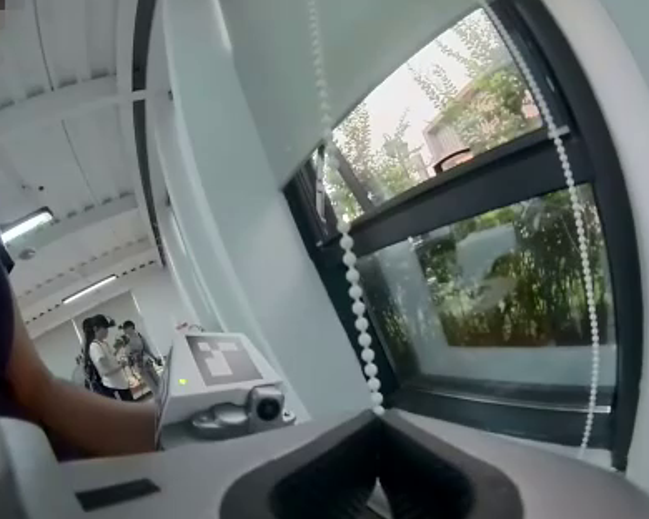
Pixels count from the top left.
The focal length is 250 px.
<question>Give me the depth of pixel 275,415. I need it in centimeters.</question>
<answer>Approximately 16.4 cm.</answer>
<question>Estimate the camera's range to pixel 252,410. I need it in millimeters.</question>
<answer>About 158 mm from the camera.</answer>
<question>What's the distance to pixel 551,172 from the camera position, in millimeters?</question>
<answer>277 mm or so.</answer>
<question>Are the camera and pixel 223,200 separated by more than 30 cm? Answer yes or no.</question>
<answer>yes</answer>
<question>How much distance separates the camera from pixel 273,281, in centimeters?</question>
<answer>That's 76.7 cm.</answer>
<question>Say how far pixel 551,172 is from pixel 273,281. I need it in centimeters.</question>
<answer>It's about 72.4 cm.</answer>
